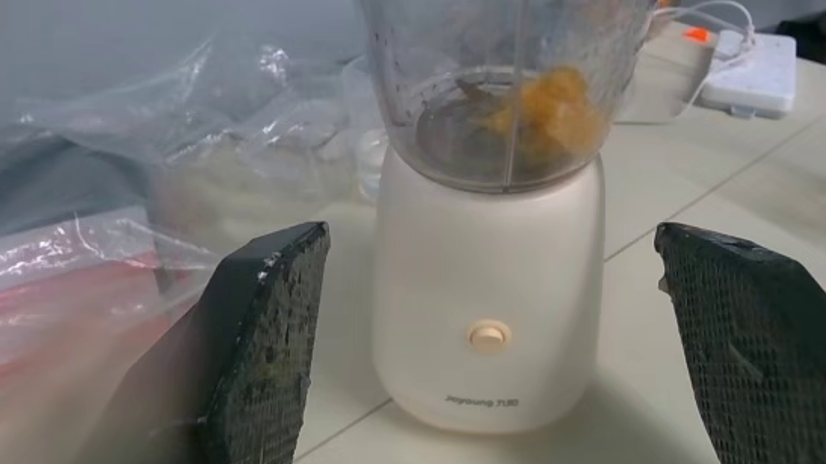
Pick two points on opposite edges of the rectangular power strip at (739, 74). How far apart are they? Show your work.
Physical size ≈ 8.8 cm
Endpoints: (708, 71), (794, 80)
Size in the image = √((794 - 708)² + (80 - 71)²) = 86 px
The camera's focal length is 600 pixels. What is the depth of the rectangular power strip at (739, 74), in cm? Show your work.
Depth = focal length · physical size / size in the image = 600 · 8.8 / 86 = 61.4 cm
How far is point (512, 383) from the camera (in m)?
0.305
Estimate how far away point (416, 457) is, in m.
0.317
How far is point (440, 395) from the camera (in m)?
0.309
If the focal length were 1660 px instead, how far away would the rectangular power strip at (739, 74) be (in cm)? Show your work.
Depth = focal length · physical size / size in the image = 1660 · 8.8 / 86 = 169.9 cm
